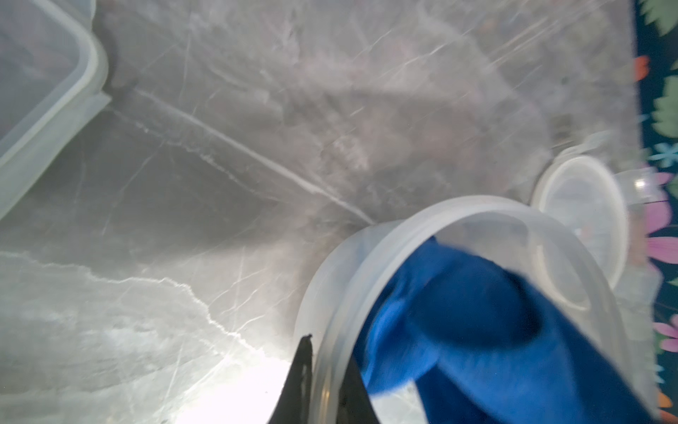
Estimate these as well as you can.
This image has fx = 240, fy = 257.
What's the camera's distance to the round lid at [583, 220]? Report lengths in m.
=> Around 0.264 m
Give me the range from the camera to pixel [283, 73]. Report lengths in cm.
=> Around 16.5 cm
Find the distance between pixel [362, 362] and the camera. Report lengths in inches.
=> Around 3.6 in
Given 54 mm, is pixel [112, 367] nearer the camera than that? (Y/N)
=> N
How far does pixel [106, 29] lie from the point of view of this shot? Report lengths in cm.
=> Around 13.4 cm
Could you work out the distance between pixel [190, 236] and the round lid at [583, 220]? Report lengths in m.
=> Around 0.390 m
